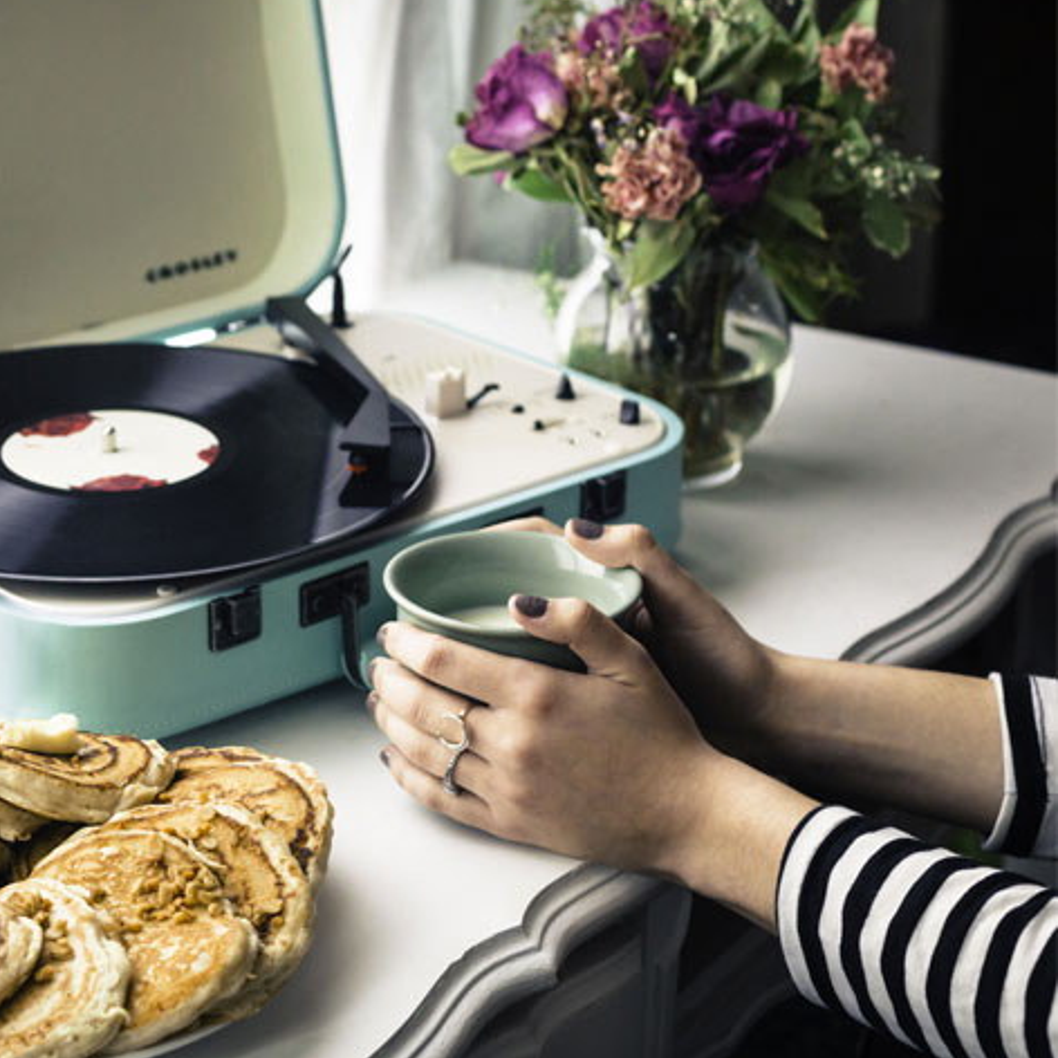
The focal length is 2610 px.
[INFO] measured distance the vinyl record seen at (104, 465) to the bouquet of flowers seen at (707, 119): 0.3m.
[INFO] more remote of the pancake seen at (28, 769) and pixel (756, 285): Pixel (756, 285).
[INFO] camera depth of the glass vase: 1.3m.
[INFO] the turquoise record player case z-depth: 1.4m.
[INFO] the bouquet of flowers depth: 1.3m.
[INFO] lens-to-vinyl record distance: 1.2m.
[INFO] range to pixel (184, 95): 1.4m.
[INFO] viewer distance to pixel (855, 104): 1.3m.
